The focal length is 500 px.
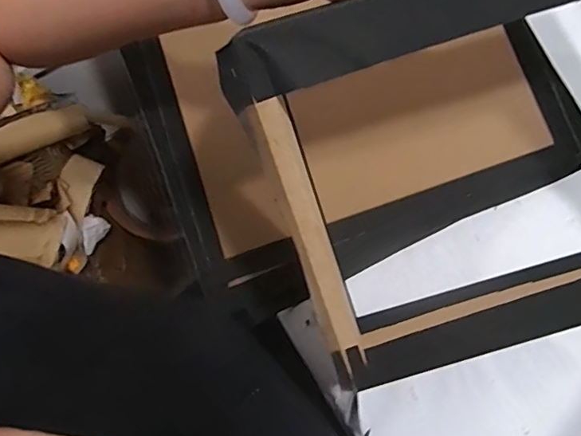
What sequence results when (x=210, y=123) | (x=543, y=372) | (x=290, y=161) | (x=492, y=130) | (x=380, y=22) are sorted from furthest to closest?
(x=210, y=123) → (x=492, y=130) → (x=543, y=372) → (x=290, y=161) → (x=380, y=22)

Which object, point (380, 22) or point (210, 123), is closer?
point (380, 22)

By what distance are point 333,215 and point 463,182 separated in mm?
117

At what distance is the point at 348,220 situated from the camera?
1.428 feet

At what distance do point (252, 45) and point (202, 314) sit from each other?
0.821ft

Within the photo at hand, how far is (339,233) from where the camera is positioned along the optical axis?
0.436 metres

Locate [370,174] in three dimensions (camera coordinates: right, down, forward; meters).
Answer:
(0.072, -0.038, 0.440)

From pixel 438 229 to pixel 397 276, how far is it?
0.055m

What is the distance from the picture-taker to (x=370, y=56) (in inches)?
10.45

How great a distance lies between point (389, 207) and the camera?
0.433 metres

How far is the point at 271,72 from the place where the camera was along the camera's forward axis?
0.896 feet

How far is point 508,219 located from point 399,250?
9.9cm

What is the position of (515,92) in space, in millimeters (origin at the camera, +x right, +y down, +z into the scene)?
(199, -112, 427)

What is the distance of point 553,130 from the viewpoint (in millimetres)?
414

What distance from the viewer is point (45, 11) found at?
0.316 m

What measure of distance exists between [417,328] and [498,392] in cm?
9.4

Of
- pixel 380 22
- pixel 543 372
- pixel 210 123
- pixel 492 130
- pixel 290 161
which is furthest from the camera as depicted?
pixel 210 123

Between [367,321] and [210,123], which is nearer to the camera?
[367,321]

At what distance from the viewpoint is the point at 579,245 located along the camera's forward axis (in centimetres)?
40.0

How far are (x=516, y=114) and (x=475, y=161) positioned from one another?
0.182 ft

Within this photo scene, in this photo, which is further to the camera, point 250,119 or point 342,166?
point 342,166

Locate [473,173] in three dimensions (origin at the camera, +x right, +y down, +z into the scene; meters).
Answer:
(0.162, -0.040, 0.426)

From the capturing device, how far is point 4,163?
0.877 metres
